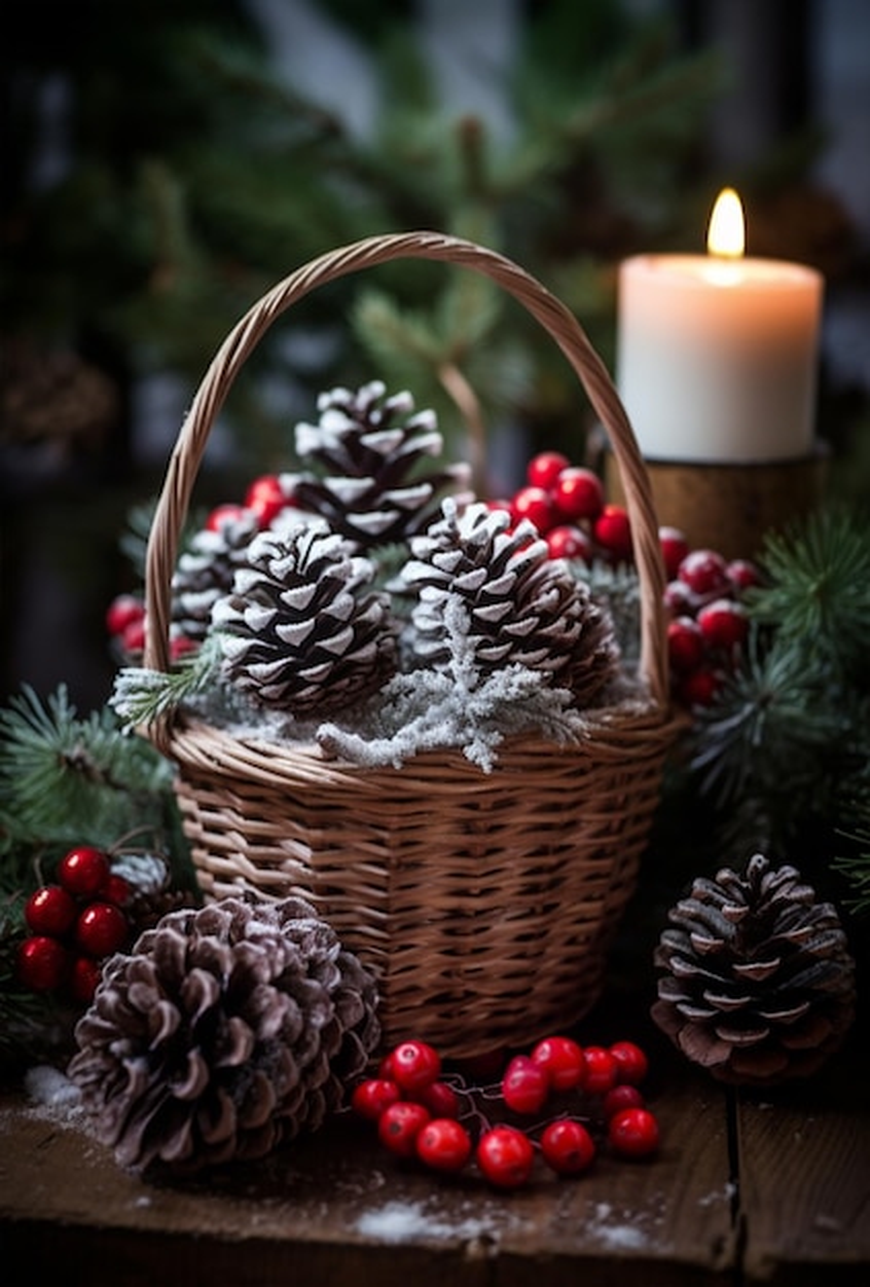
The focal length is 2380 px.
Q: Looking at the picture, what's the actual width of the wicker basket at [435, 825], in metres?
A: Just about 0.167 metres.
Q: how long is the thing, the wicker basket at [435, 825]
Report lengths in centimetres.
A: I'd put the wicker basket at [435, 825] at 27.7 centimetres.
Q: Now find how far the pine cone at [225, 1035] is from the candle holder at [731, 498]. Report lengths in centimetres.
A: Around 33.7 centimetres.
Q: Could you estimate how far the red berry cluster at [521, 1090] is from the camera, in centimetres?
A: The red berry cluster at [521, 1090] sits about 80.0 centimetres away.
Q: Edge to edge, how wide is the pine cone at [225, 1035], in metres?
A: It measures about 0.099 metres.
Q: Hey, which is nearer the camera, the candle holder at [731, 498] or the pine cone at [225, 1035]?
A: The pine cone, it seems.
